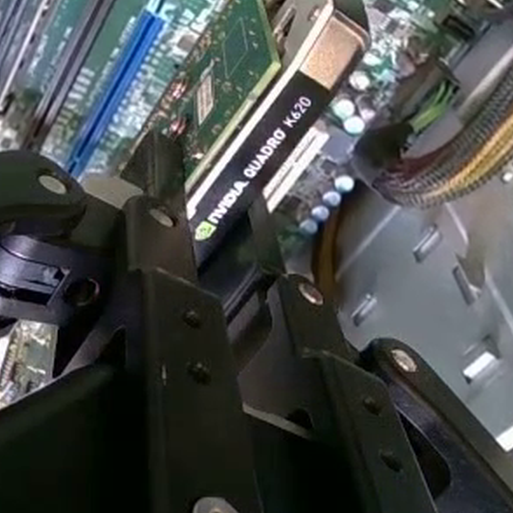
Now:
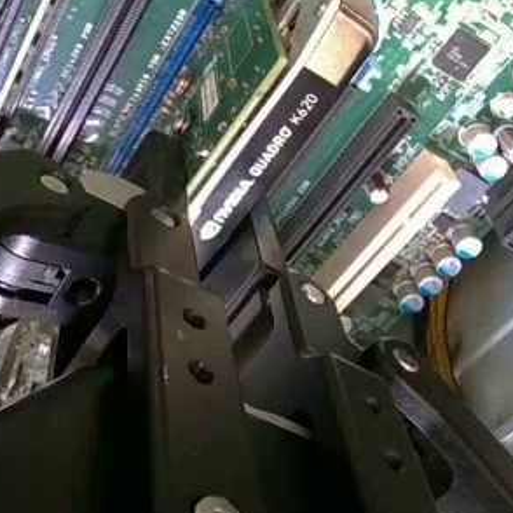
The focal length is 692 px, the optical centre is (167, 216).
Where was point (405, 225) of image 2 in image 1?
[294, 167]
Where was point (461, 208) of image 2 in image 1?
[338, 155]
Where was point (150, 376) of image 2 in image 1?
on the gripper
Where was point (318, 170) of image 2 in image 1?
hidden
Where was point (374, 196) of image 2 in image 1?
hidden
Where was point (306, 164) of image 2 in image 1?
hidden
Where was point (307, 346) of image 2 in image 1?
on the gripper
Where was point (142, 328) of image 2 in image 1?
on the gripper
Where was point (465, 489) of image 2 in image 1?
on the gripper
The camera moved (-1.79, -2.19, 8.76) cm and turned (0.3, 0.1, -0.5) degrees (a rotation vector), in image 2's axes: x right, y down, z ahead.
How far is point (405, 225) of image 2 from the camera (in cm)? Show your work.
In image 1: (294, 167)
Lens distortion: small
Without the rotation = (294, 167) rotated by (-0.3, -0.1, 0.5) degrees = (293, 172)
Shift in x = 293 - 405 = -112 px
Pixels from centre = 293 - 167 = 126 px
Depth = (focal length · move right - pixels from centre · move ahead) / shift = (692 · (-1.79) - 126 · 8.76) / (-112) = (-1238.68 - 1103.76) / (-112) = -2342.44 / (-112) = 20.9 cm
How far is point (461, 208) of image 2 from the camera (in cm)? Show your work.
In image 1: (338, 155)
Lens distortion: small
Without the rotation = (338, 155) rotated by (-0.3, -0.1, 0.5) degrees = (337, 160)
Shift in x = 337 - 461 = -124 px
Pixels from centre = 337 - 167 = 170 px
Depth = (focal length · move right - pixels from centre · move ahead) / shift = (692 · (-1.79) - 170 · 8.76) / (-124) = (-1238.68 - 1489.2) / (-124) = -2727.88 / (-124) = 22.0 cm
